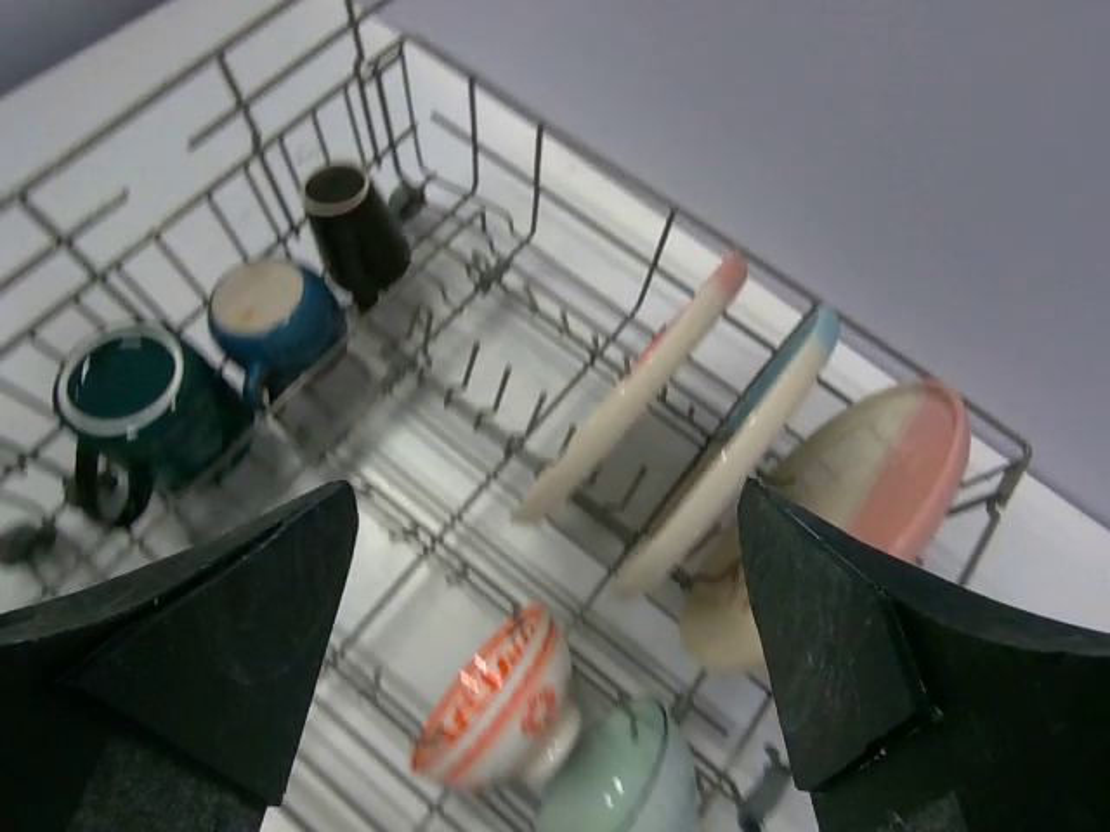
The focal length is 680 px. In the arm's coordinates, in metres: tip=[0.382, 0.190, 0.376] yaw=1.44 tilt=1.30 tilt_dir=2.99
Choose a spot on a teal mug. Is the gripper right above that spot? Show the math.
Teal mug: pixel (148, 408)
Spot straight below the gripper: (523, 631)
Error right in the picture ~ -0.220 m
Error up in the picture ~ 0.115 m
Picture right, in the arm's axes = (cos(yaw), sin(yaw)) = (cos(1.44), sin(1.44)) = (0.130, 0.991)
Picture up, in the arm's axes = (-sin(yaw), cos(yaw)) = (-0.991, 0.130)
Move = error right * picture right + error up * picture up = -0.220 * (0.130, 0.991) + 0.115 * (-0.991, 0.130) = (-0.143, -0.203) m
Goal = tip + move = (0.382, 0.190) + (-0.143, -0.203) = (0.239, -0.013) m
Length of the move = sqrt((-0.143)**2 + (-0.203)**2) = 0.248 m
Lined up (within 0.02 m)? 0.248 >= 0.02, so no
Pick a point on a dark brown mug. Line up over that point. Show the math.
Dark brown mug: pixel (356, 229)
Spot straight below the gripper: (523, 631)
Error right in the picture ~ -0.125 m
Error up in the picture ~ 0.265 m
Picture right, in the arm's axes = (cos(yaw), sin(yaw)) = (cos(1.44), sin(1.44)) = (0.130, 0.991)
Picture up, in the arm's axes = (-sin(yaw), cos(yaw)) = (-0.991, 0.130)
Move = error right * picture right + error up * picture up = -0.125 * (0.130, 0.991) + 0.265 * (-0.991, 0.130) = (-0.279, -0.089) m
Goal = tip + move = (0.382, 0.190) + (-0.279, -0.089) = (0.103, 0.101) m
Length of the move = sqrt((-0.279)**2 + (-0.089)**2) = 0.293 m
Lined up before moving (within 0.02 m)? 0.293 >= 0.02, so no
